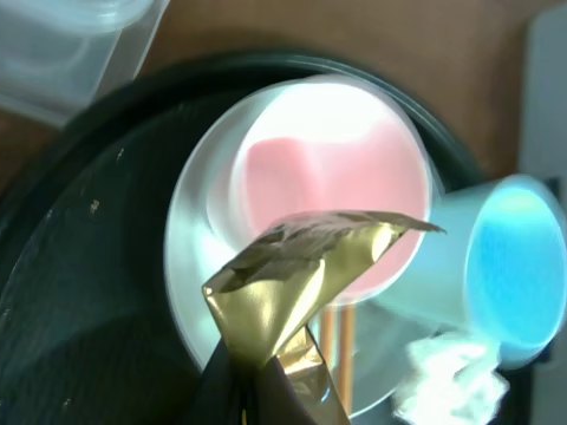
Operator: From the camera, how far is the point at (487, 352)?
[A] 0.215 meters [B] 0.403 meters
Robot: A
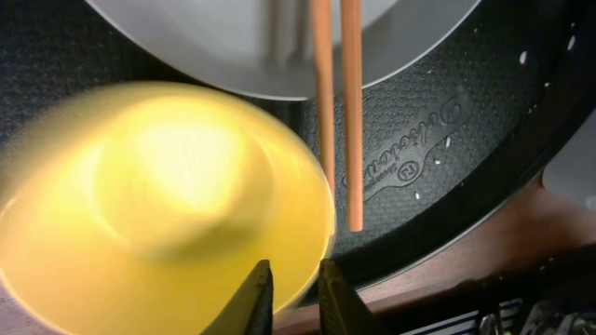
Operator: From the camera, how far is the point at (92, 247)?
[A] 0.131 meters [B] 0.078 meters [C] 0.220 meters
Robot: A
